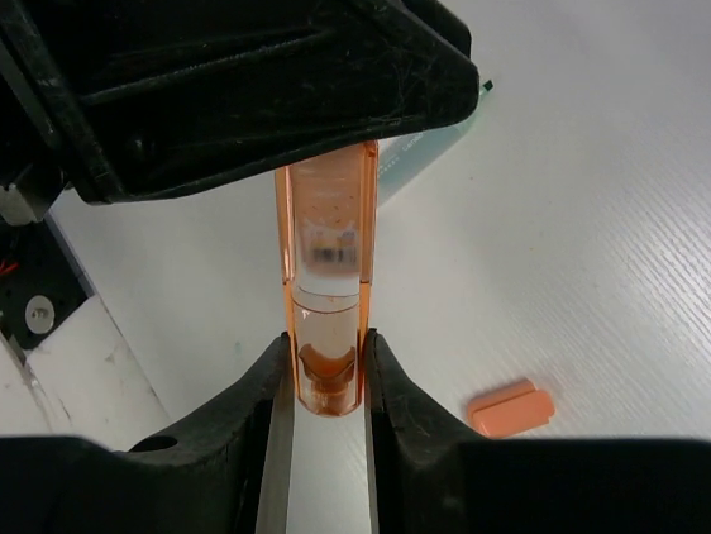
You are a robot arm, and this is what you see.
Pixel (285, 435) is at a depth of 11.8 cm.
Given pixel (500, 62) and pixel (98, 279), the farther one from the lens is pixel (98, 279).
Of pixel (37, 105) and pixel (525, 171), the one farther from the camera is pixel (525, 171).
